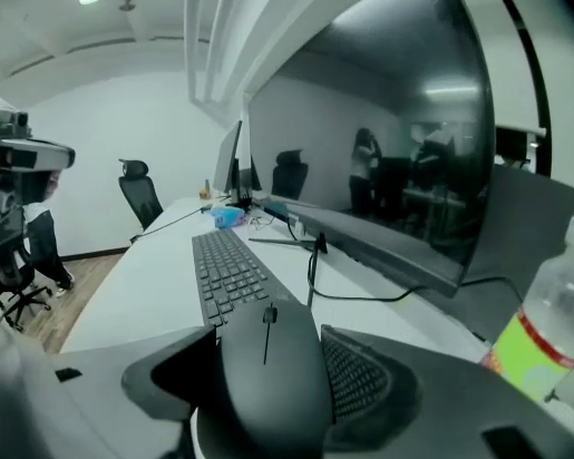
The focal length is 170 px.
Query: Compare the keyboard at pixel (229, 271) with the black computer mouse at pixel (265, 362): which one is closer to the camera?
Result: The black computer mouse is nearer.
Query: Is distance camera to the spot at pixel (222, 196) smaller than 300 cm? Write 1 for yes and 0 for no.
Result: 1
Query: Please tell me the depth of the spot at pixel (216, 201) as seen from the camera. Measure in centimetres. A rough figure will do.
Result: Depth: 130 cm.
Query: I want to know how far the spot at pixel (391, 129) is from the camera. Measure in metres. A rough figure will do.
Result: Depth: 0.16 m.
